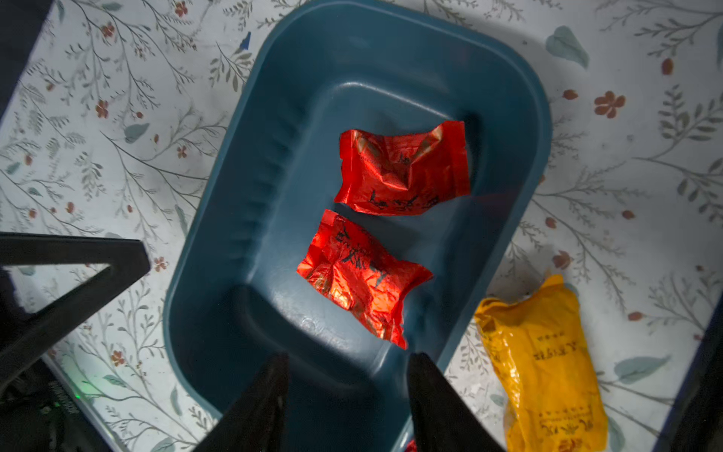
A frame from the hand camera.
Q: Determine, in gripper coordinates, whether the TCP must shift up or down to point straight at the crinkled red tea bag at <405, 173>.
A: Up.
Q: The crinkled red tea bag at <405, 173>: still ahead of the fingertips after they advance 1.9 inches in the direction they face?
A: Yes.
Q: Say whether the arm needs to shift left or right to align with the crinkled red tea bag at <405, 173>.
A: right
